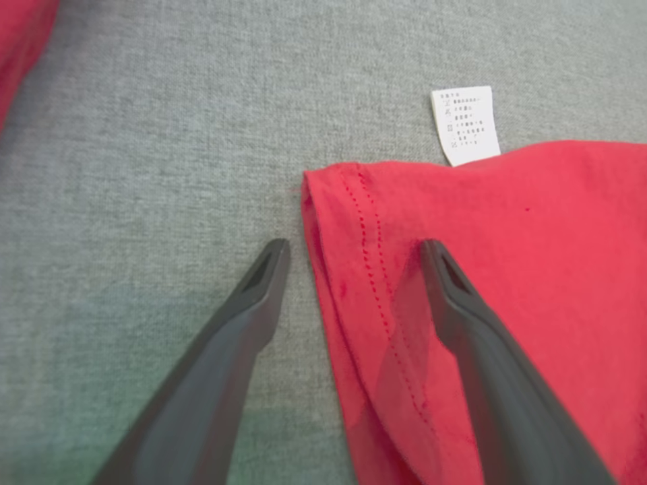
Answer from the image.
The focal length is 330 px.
### How far is the spot at x=127, y=291 located from the spot at x=307, y=401? (in mm) Answer in JSON.
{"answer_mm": 53}

### Do you think the spot at x=217, y=339 or the spot at x=638, y=314 is closer to the camera? Answer in JSON.
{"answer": "spot at x=217, y=339"}

### At what distance from the camera does the spot at x=127, y=291 appear? (in mm) Answer in JSON.
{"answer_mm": 81}

### What depth would a depth sensor at the camera report for the spot at x=632, y=275? (in mm) Answer in JSON.
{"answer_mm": 123}

